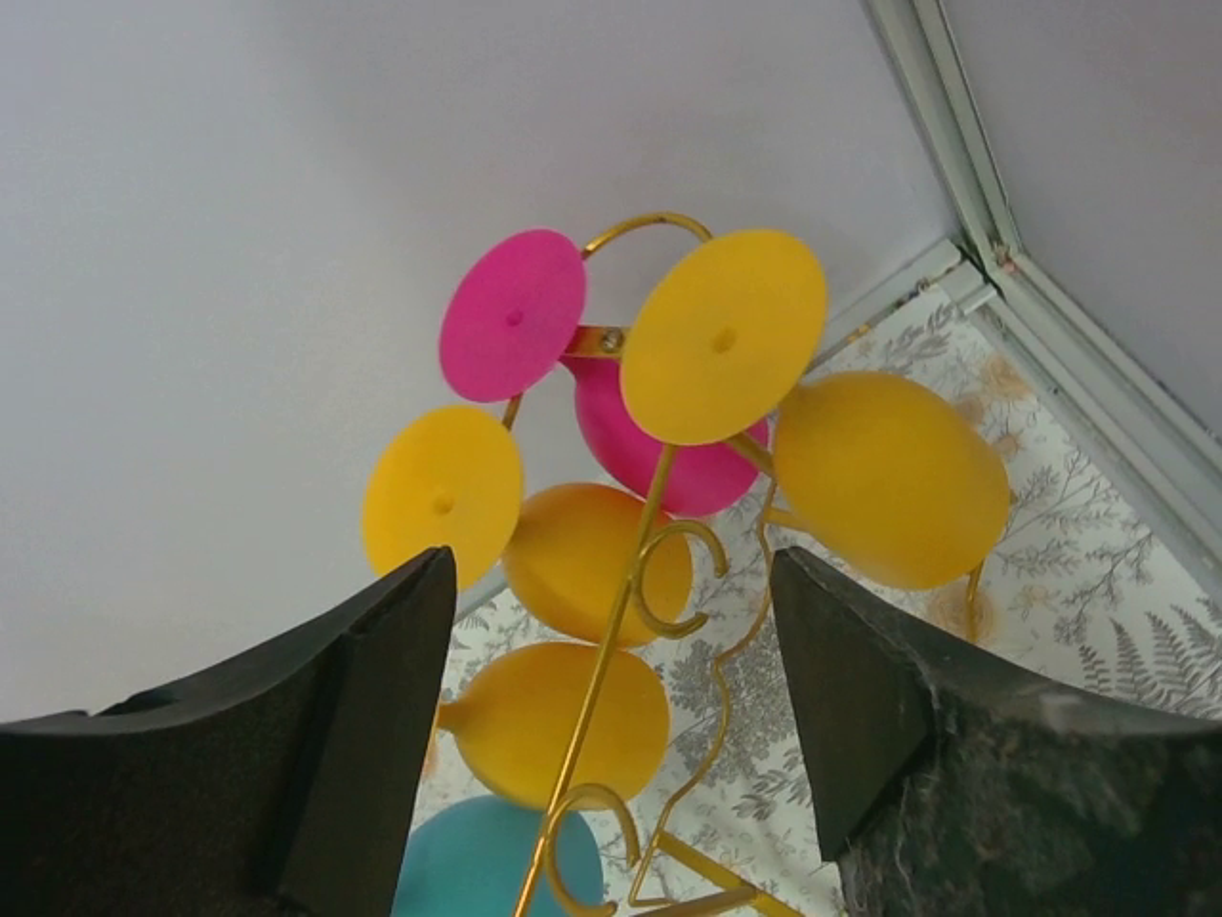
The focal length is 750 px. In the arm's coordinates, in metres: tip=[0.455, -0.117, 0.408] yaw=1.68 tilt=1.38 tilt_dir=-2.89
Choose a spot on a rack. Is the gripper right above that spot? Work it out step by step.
Rack: pixel (642, 554)
Where the gripper would land: (1013, 743)
Error right in the picture ≈ -0.042 m
Error up in the picture ≈ 0.031 m
Picture right, in the arm's axes = (cos(yaw), sin(yaw)) = (cos(1.68), sin(1.68)) = (-0.109, 0.994)
Picture up, in the arm's axes = (-sin(yaw), cos(yaw)) = (-0.994, -0.109)
Move = error right × picture right + error up × picture up = -0.042 × (-0.109, 0.994) + 0.031 × (-0.994, -0.109) = (-0.026, -0.045) m
Target = tip + move = (0.455, -0.117) + (-0.026, -0.045) = (0.429, -0.162) m
Length of the move = √((-0.026)² + (-0.045)²) = 0.052 m
Lined up (within 0.02 m)? 0.052 ≥ 0.02, so no
